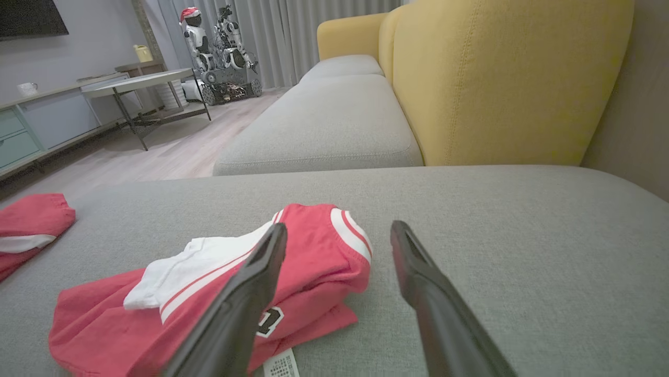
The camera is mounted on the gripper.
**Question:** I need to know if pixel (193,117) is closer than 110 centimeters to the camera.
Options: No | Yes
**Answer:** No

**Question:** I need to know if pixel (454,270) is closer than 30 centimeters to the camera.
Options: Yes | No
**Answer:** Yes

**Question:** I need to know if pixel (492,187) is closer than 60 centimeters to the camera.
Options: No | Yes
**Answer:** Yes

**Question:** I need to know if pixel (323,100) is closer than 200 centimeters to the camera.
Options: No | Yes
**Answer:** Yes

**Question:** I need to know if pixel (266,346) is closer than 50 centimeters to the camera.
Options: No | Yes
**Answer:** Yes

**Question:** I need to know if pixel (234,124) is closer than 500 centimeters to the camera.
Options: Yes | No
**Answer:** Yes

